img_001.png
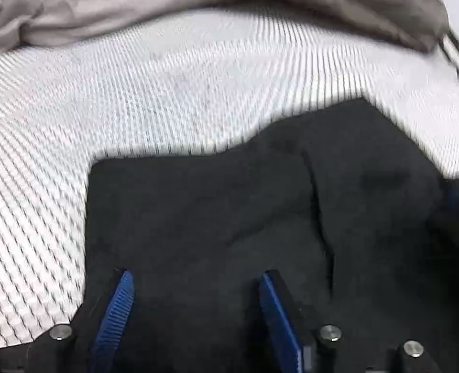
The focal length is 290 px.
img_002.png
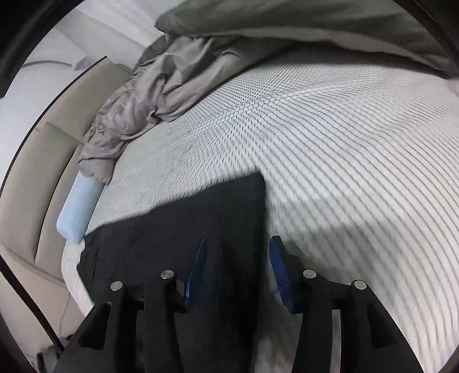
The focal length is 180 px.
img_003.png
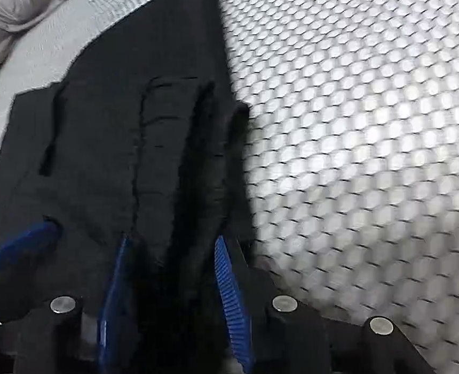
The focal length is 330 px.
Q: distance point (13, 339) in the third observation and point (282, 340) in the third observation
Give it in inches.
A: 2.6 inches
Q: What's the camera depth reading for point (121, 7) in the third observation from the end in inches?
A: 15.8 inches
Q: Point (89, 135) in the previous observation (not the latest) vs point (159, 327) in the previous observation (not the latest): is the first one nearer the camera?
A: no
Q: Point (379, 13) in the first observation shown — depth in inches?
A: 17.8 inches
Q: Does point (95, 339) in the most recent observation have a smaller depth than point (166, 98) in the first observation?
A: yes
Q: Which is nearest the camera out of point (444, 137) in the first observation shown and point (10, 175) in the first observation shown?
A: point (10, 175) in the first observation shown
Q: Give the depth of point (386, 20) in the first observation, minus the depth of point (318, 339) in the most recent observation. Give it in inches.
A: 15.4 inches
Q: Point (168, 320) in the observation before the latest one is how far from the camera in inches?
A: 1.9 inches
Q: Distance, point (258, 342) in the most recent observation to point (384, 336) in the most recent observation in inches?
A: 1.3 inches
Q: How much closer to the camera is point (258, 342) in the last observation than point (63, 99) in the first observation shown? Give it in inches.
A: 9.2 inches
